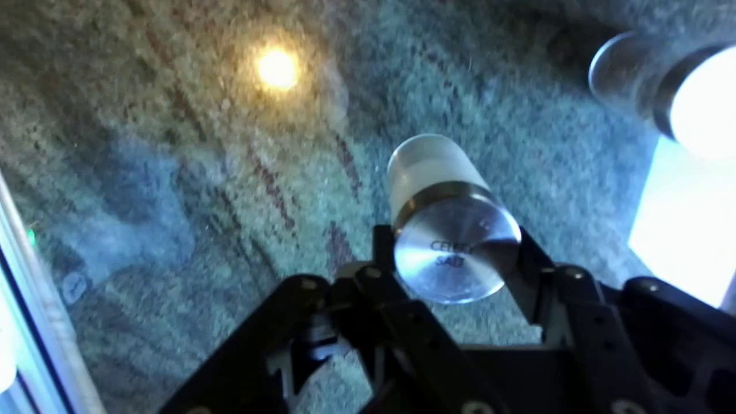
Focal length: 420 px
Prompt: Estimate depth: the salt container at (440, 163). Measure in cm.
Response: roughly 17.3cm

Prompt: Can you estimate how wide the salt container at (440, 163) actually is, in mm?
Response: roughly 41mm

